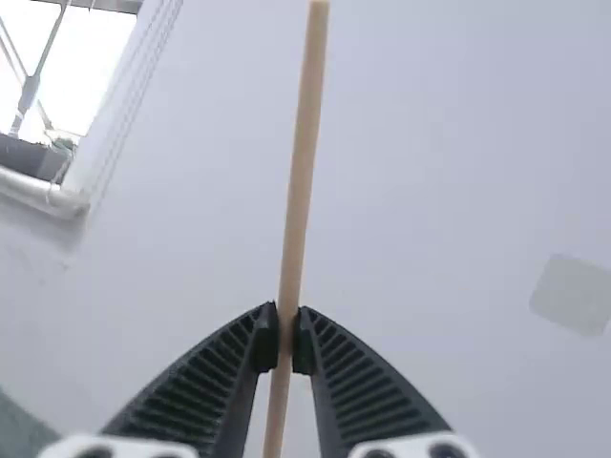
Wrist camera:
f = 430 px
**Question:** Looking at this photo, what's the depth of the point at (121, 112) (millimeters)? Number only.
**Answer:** 529

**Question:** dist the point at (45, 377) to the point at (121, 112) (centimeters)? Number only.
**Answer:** 33.5

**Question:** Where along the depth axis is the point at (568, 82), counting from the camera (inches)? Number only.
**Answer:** 15.2

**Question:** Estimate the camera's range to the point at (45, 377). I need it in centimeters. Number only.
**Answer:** 52.1

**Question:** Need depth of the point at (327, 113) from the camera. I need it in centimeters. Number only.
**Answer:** 45.4

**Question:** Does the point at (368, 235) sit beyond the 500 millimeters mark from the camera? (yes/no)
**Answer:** No

